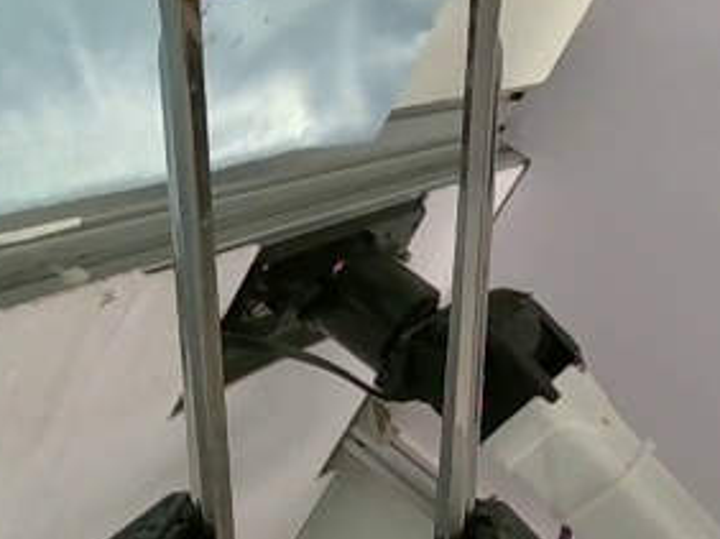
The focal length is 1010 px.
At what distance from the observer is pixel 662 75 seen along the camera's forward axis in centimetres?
79.4

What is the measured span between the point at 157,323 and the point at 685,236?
1.619ft

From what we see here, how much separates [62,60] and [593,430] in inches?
13.71

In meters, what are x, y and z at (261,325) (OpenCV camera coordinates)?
(-0.055, 0.033, 0.571)

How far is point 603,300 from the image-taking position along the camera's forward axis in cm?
85.6

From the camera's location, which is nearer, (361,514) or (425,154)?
(425,154)

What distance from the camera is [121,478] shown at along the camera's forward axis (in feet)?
1.846

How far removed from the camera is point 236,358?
0.593m

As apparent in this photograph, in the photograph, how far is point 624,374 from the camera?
2.822 ft

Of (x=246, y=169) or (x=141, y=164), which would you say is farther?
(x=246, y=169)

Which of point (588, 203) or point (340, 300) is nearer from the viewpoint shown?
point (340, 300)

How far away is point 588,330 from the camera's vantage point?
2.843ft

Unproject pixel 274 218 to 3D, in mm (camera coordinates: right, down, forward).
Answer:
(-43, -25, 515)

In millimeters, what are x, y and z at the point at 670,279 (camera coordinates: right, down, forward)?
(254, 9, 824)

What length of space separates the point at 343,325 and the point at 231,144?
0.205 meters

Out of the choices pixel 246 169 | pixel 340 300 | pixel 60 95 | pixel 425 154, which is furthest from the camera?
pixel 425 154

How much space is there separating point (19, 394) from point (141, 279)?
7.0 centimetres

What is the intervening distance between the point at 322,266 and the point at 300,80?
0.179 metres

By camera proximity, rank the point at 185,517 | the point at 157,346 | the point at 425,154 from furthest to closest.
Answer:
the point at 425,154 > the point at 157,346 > the point at 185,517

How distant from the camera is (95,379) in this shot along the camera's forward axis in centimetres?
45.6

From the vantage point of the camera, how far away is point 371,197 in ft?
2.008

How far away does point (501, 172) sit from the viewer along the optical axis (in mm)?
824

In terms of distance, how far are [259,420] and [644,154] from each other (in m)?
0.374
